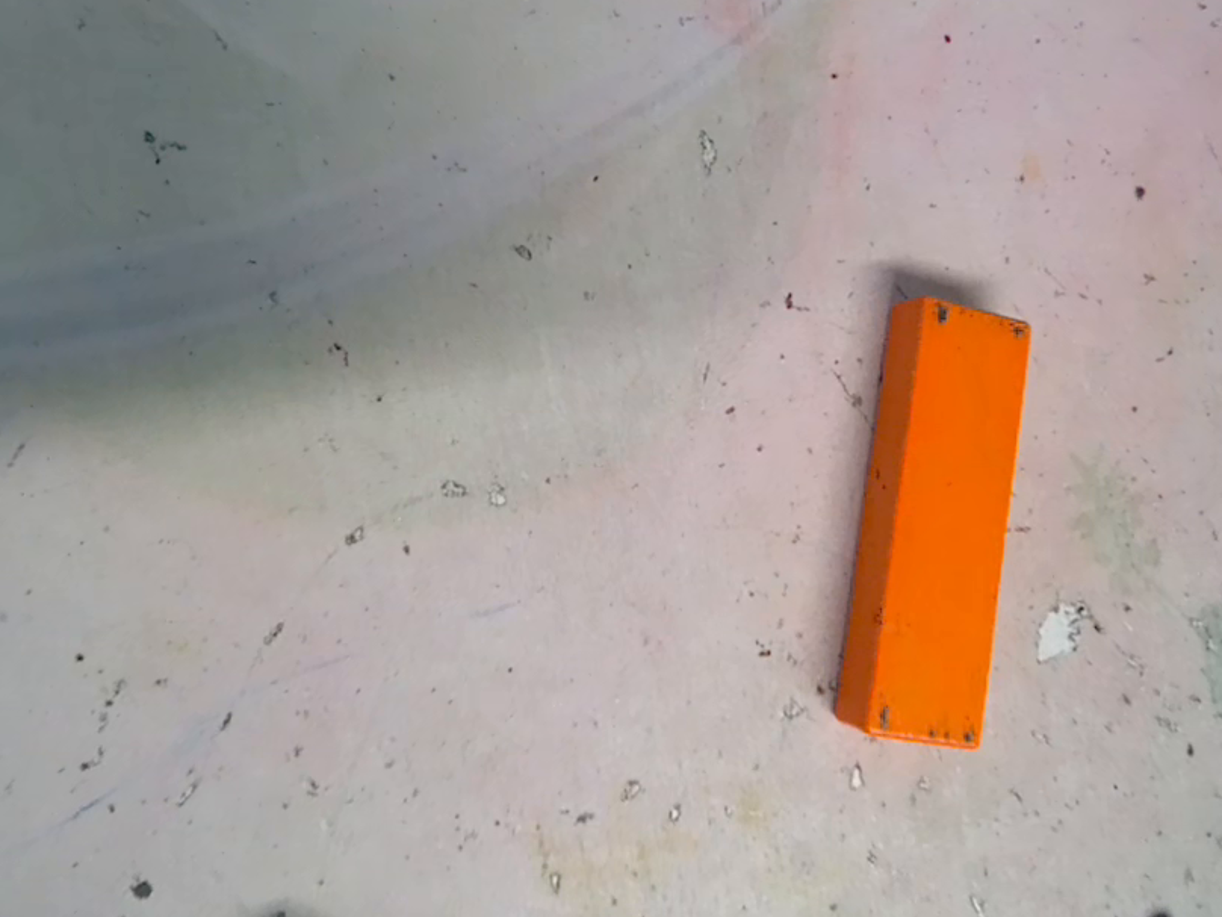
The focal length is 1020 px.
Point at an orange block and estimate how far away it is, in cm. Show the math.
Pixel: (947, 427)
Edge pixels: (863, 512), (1006, 532)
Size in the image = √((1006 - 863)² + (532 - 512)²) = 144 px
True size ≈ 3.2 cm
Depth = focal length · true size / size in the image = 1020 · 3.2 / 144 = 22.7 cm
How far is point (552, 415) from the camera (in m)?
0.211
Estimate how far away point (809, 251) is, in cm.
22.9
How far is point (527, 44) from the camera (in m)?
0.213
